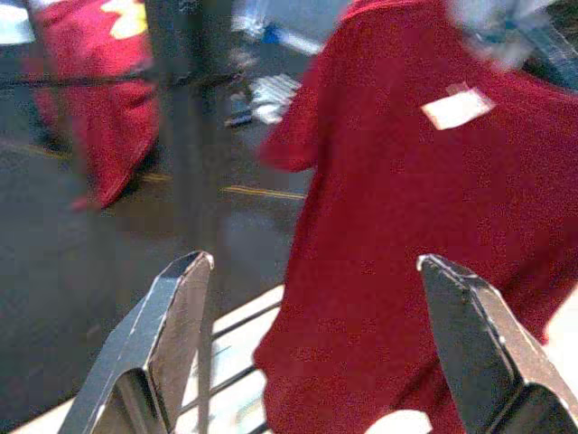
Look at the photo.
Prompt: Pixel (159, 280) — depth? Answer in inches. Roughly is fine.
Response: I'd say 3 in.

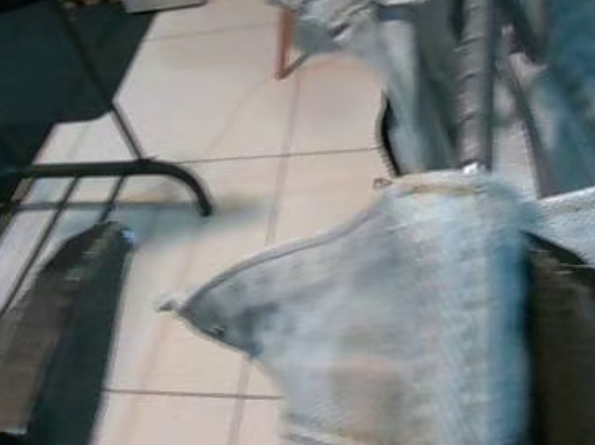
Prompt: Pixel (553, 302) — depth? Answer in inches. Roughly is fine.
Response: I'd say 3 in.

